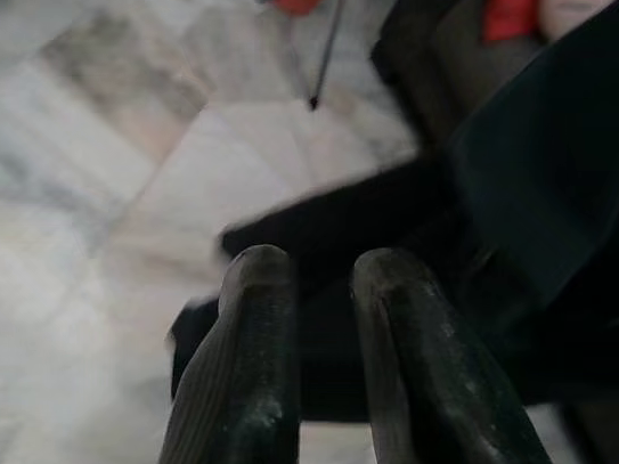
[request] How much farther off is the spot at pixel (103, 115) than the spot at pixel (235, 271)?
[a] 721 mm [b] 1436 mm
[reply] [a]
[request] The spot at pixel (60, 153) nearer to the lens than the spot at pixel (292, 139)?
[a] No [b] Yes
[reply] [b]
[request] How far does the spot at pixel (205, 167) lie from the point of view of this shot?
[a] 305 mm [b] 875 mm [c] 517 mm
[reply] [b]
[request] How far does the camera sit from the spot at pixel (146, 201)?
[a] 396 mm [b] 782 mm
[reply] [b]
